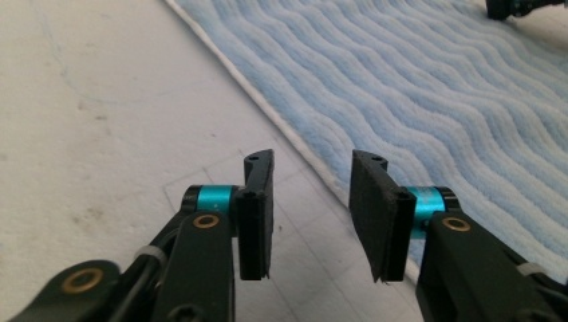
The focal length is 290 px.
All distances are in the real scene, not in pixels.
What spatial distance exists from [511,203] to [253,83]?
0.154 m

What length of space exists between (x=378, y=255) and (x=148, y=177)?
4.03 inches

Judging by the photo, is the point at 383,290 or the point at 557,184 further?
the point at 557,184

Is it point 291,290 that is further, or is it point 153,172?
point 153,172

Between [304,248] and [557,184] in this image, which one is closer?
[304,248]

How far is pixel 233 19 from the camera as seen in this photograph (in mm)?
219

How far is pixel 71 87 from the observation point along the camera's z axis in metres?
0.156

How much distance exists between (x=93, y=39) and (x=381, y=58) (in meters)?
0.195

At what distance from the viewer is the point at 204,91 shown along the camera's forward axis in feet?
0.549

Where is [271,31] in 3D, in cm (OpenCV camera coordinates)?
(-1.0, -9.6, 21.5)

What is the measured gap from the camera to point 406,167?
151 mm

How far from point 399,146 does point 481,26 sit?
0.199m

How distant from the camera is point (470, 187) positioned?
5.95 inches

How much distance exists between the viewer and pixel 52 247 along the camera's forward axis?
108 mm

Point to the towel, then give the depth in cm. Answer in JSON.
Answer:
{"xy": [428, 86], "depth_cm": 19.9}

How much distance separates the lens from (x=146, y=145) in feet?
0.460

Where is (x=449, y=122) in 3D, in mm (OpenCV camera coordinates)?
(102, -24, 179)

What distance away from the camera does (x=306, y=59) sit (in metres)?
0.200
